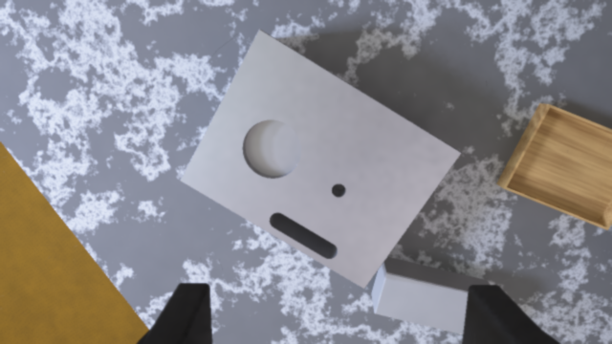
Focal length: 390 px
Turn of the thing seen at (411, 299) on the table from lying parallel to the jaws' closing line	11°
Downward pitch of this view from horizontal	76°
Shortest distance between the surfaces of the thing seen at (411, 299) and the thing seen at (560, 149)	7 centimeters
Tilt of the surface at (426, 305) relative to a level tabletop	0°
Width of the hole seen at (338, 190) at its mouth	1 centimeter
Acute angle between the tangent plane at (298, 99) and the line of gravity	90°
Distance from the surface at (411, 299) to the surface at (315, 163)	13 centimeters
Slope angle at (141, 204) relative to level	0°
